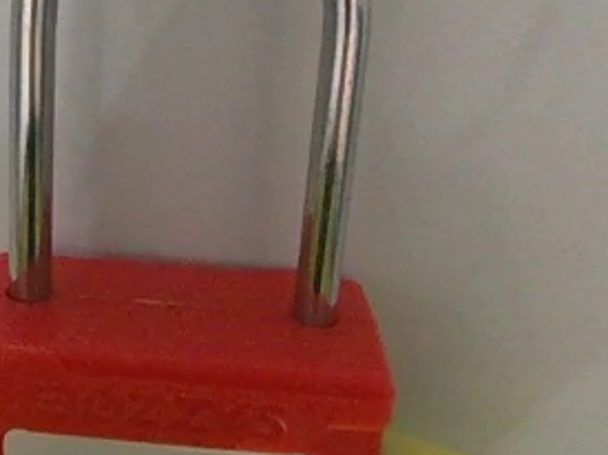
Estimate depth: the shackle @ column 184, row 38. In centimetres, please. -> About 8.5 centimetres.
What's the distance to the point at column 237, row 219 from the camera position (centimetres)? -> 9.2 centimetres or so.
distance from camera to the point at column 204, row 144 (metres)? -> 0.089 metres or so.
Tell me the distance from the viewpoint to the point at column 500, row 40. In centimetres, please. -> Its depth is about 8.7 centimetres.
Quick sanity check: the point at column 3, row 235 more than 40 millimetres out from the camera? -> yes
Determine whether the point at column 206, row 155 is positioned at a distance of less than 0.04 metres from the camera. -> no
